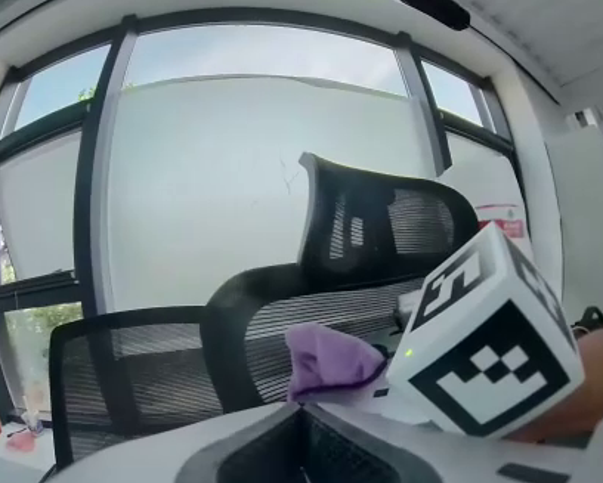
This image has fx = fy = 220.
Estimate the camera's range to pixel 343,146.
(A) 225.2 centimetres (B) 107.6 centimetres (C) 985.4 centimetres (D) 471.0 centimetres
(B)
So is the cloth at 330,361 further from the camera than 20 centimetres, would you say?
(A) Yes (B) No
(B)
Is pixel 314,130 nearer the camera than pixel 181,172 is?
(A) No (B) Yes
(A)
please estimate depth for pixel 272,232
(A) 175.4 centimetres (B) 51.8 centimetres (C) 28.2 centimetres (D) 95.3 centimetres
(D)
